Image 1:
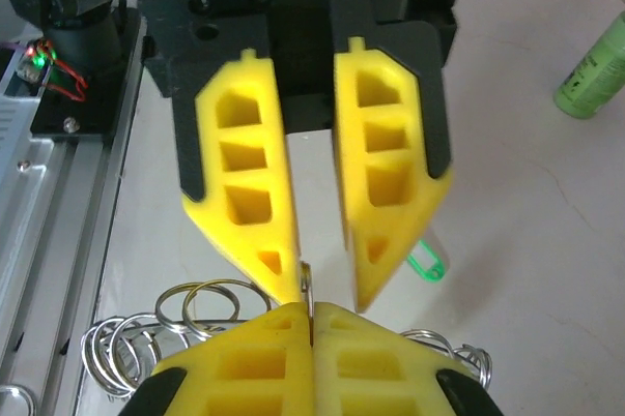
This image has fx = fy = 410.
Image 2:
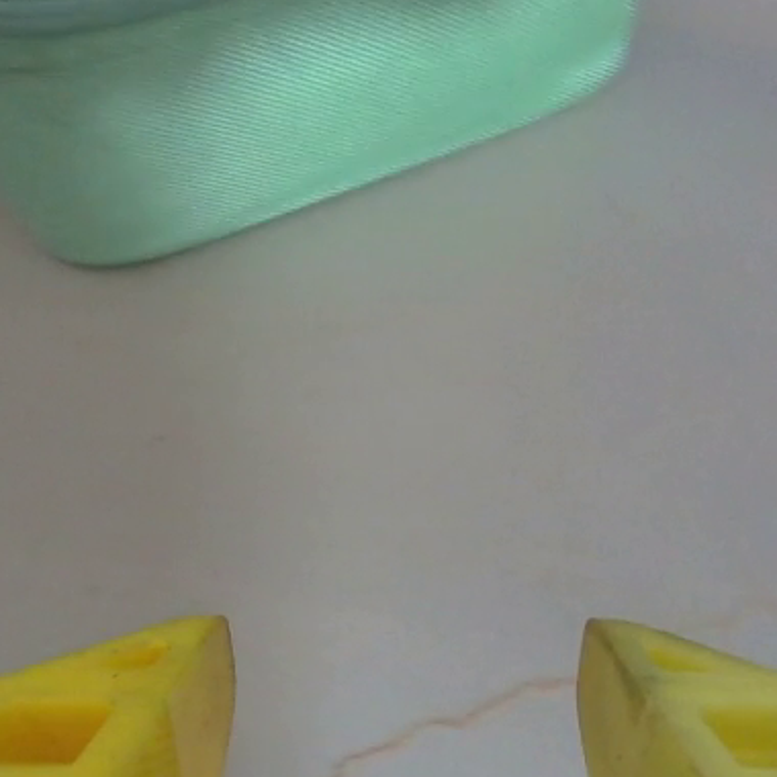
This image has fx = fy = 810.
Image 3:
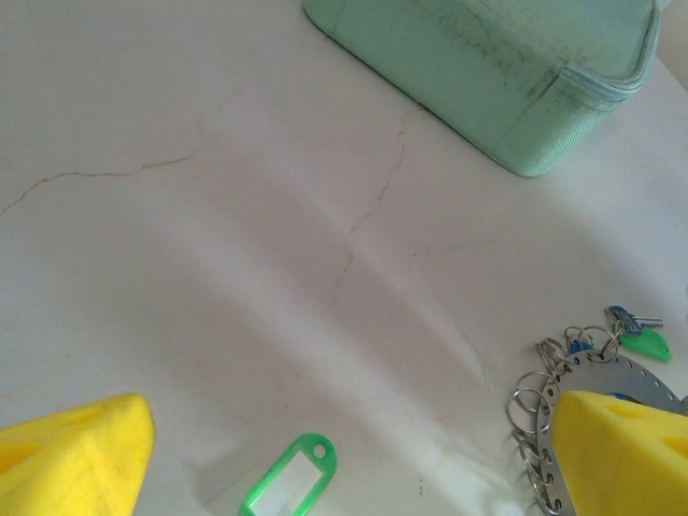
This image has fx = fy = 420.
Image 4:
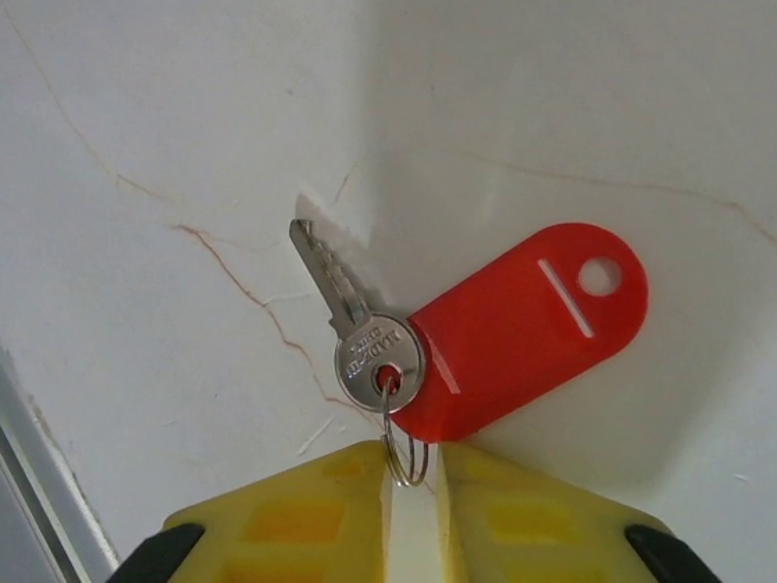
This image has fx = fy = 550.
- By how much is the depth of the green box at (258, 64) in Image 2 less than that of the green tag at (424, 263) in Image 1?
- 13.7 centimetres.
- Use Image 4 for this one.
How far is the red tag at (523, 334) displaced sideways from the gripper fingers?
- Right: 1.7 centimetres.
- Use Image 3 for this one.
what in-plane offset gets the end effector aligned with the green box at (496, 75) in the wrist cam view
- Right: 10.0 centimetres; up: 6.0 centimetres.
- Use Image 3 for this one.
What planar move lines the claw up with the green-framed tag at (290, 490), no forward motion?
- Left: 2.4 centimetres; down: 8.9 centimetres.
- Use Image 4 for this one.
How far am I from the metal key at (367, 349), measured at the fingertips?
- About 2.2 centimetres.
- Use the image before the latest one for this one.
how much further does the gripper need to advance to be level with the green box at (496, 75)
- About 24.3 centimetres.
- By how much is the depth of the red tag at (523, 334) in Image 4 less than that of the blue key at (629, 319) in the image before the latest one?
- 20.0 centimetres.
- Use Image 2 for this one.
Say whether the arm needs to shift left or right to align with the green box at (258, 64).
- Left.
